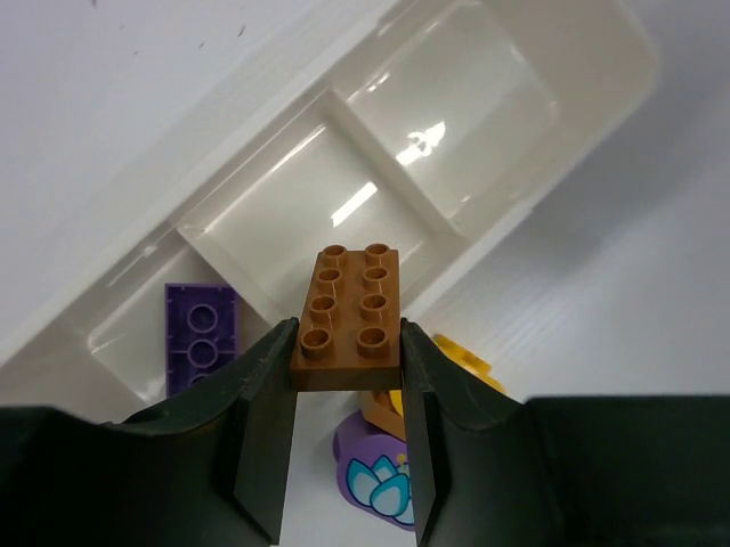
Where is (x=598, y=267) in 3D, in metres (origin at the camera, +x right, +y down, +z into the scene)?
(0.129, -0.004, 0.251)

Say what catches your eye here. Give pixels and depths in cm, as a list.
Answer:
- brown-orange lego (349, 317): 14.0 cm
- flat purple lego (201, 334): 19.8 cm

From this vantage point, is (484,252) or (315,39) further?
(315,39)

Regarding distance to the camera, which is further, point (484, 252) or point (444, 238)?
point (444, 238)

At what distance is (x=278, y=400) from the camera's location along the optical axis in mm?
108

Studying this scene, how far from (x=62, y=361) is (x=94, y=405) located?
2.4 cm

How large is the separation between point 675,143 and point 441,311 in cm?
16.5

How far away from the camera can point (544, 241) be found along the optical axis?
0.245 m

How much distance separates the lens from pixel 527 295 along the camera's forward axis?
247mm

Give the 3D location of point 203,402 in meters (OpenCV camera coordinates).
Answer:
(-0.030, 0.023, 0.079)

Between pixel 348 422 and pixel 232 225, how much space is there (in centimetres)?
11.6

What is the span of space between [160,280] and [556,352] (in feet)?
0.701

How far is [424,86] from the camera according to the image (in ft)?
0.746

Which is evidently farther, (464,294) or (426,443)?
(464,294)

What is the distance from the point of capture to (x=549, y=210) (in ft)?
0.800

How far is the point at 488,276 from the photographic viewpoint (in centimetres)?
24.2

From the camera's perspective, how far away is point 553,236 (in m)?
0.246

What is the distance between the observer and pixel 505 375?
0.249m
